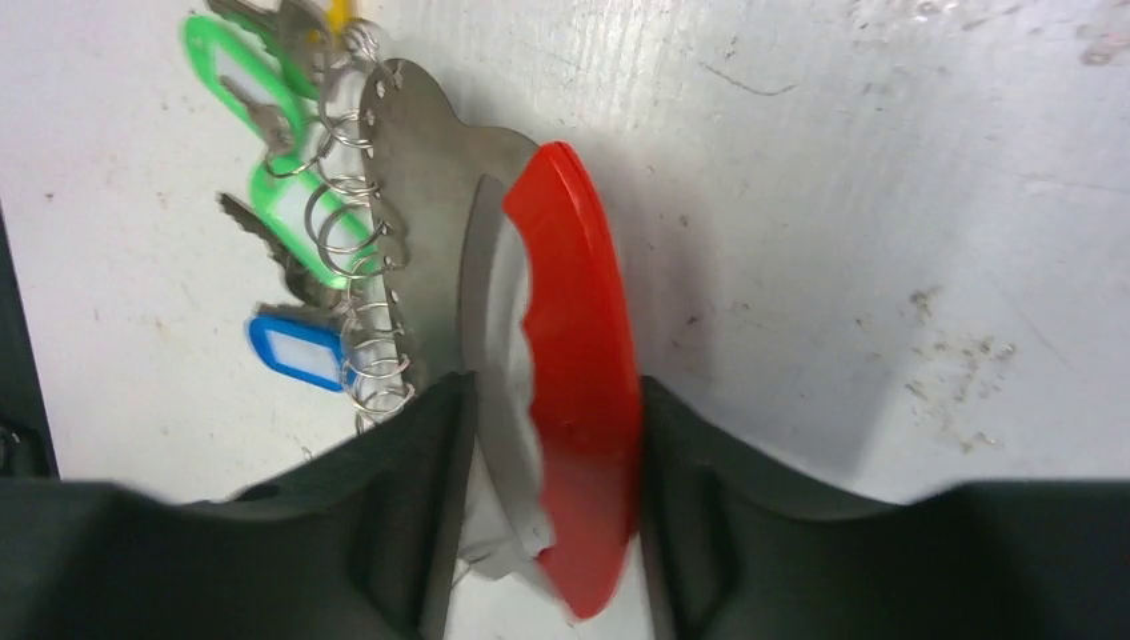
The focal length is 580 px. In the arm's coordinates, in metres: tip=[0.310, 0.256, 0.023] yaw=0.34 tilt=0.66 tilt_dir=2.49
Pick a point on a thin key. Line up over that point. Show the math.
Thin key: pixel (264, 114)
Spot straight below the gripper: (564, 374)
Offset right in the picture ≈ -0.099 m
Offset up in the picture ≈ 0.068 m
Picture right, in the arm's axes = (cos(yaw), sin(yaw)) = (cos(0.34), sin(0.34)) = (0.943, 0.333)
Picture up, in the arm's axes = (-sin(yaw), cos(yaw)) = (-0.333, 0.943)
Move = offset right * picture right + offset up * picture up = -0.099 * (0.943, 0.333) + 0.068 * (-0.333, 0.943) = (-0.116, 0.031) m
Target = tip + move = (0.310, 0.256) + (-0.116, 0.031) = (0.194, 0.287) m
Distance to move = sqrt((-0.116)^2 + 0.031^2) = 0.120 m
Already lined up (within 0.02 m)? 0.120 >= 0.02, so no
